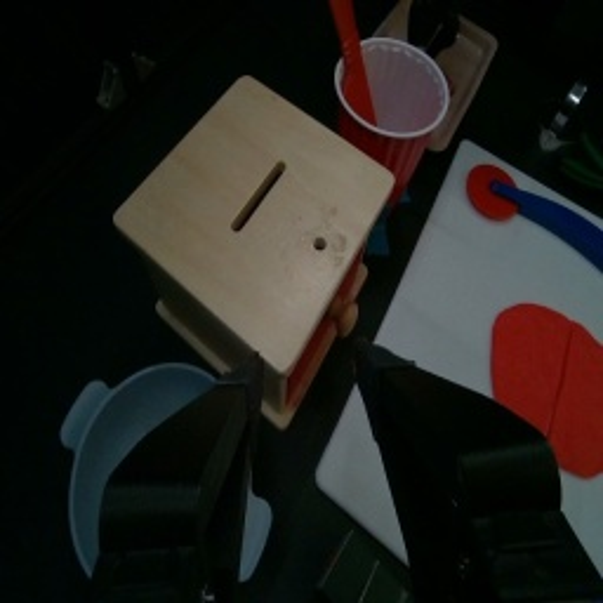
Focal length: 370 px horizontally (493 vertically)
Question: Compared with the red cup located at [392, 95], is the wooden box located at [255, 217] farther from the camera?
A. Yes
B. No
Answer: B

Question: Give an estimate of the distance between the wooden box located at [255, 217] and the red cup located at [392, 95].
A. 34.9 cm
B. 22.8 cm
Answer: B

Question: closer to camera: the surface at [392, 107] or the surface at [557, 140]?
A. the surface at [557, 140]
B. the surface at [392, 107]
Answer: B

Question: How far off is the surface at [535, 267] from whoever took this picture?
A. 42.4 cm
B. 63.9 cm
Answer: A

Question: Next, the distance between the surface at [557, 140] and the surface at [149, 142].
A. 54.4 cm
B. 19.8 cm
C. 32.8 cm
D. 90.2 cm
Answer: A

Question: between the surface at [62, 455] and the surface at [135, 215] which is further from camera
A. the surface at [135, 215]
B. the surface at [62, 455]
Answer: B

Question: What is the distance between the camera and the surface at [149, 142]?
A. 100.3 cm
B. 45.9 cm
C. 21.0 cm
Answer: B

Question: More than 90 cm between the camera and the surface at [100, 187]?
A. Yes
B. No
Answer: B

